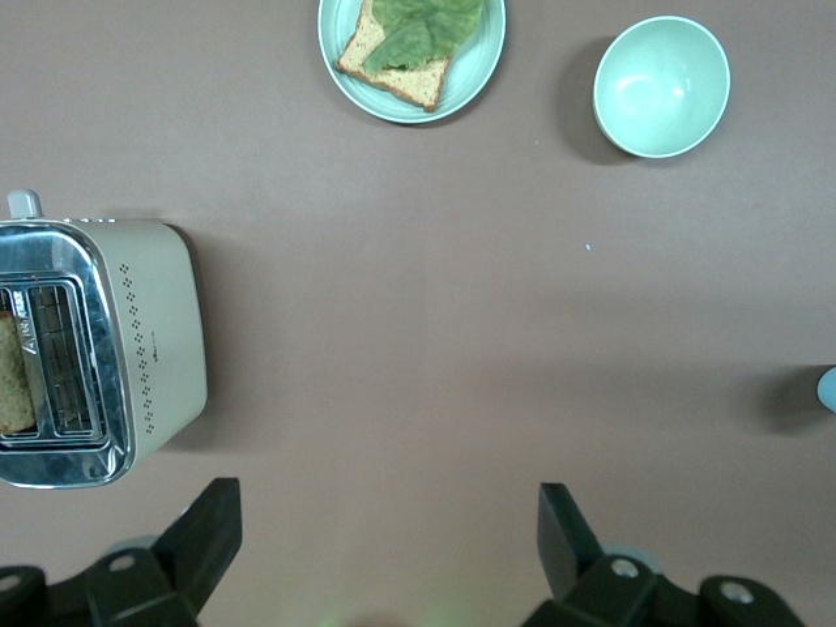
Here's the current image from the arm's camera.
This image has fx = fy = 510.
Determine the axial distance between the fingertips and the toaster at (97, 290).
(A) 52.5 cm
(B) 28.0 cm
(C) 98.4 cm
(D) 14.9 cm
B
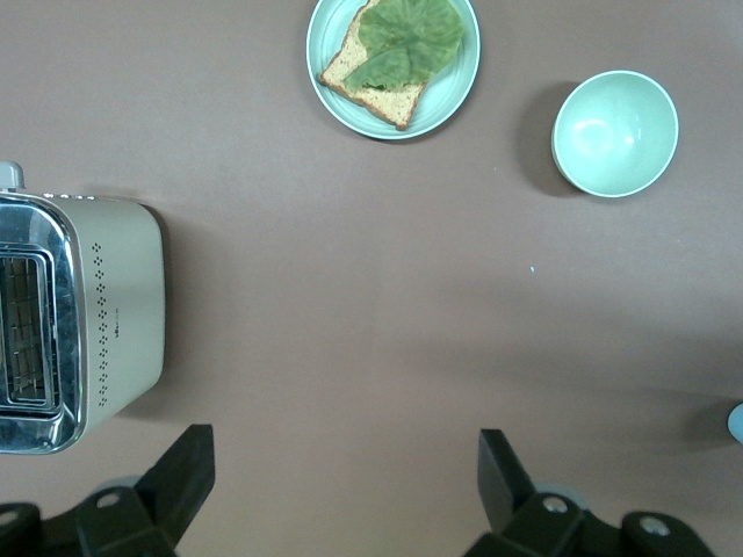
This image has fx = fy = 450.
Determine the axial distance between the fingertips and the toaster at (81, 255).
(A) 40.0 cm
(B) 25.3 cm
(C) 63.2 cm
B
